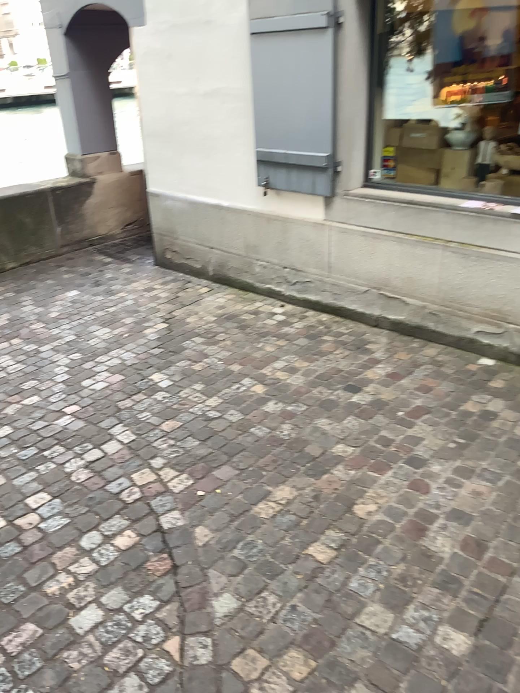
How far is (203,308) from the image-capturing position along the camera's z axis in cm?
444

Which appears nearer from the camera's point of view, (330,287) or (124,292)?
(330,287)

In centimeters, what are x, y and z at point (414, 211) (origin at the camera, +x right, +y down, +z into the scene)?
(93, -76, 344)

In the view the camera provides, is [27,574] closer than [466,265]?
Yes

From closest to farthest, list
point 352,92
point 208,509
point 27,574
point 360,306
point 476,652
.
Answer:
1. point 476,652
2. point 27,574
3. point 208,509
4. point 352,92
5. point 360,306

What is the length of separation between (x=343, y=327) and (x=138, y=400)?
152cm

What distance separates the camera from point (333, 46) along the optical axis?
3369mm

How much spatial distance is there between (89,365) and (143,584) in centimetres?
193

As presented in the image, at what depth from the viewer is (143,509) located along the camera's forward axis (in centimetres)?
233

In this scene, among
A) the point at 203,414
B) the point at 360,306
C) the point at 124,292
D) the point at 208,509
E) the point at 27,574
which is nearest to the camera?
the point at 27,574

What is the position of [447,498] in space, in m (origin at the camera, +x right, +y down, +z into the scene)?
(0.74, 0.63, 2.28)

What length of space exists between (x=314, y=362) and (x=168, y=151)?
2.42 meters

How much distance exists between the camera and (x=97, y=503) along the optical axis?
2391 millimetres

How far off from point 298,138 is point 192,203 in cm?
131

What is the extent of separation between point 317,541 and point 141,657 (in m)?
0.72

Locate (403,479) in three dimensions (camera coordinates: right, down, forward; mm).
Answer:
(605, 586, 2406)

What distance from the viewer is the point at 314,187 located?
3811 millimetres

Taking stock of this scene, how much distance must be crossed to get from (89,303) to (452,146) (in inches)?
116

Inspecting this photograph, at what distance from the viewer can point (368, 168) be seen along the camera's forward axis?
3961 millimetres

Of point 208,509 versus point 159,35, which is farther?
point 159,35

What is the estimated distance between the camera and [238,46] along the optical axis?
3902 millimetres

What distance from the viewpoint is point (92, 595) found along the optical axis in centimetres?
193

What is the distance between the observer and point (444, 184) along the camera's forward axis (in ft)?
12.4
